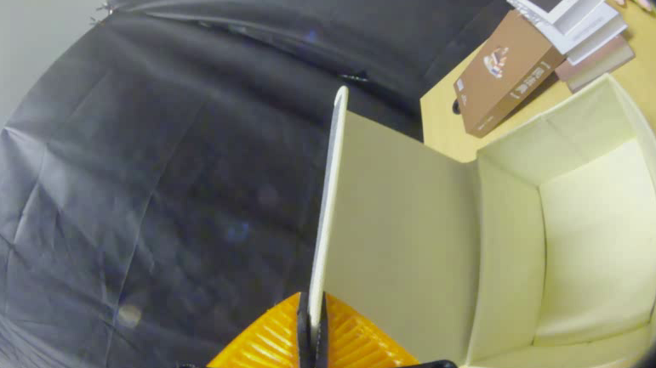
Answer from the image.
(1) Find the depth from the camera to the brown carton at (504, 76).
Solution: 41.4 cm
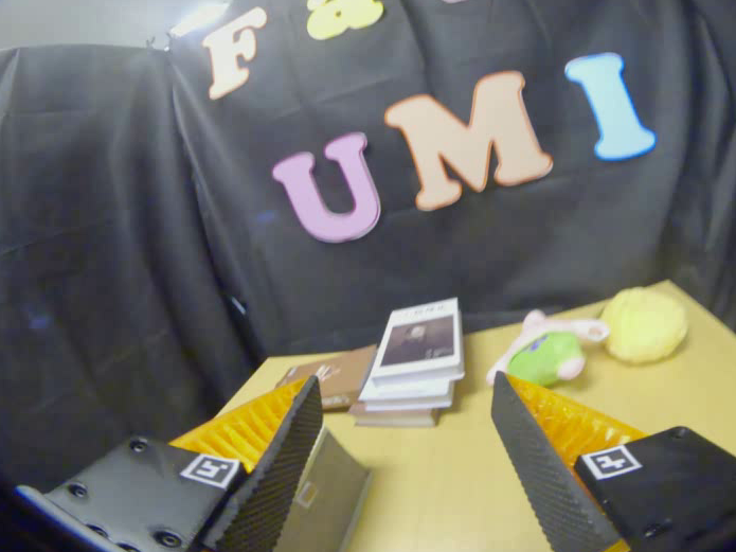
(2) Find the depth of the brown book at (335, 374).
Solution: 75.8 cm
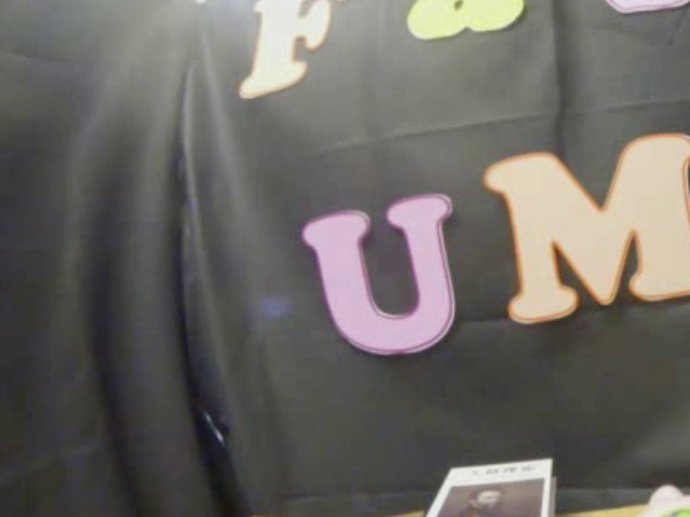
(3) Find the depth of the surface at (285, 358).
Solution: 118.9 cm
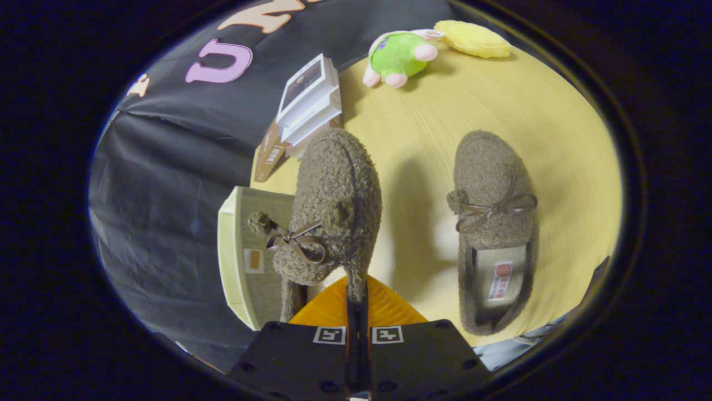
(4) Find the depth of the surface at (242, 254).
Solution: 21.5 cm
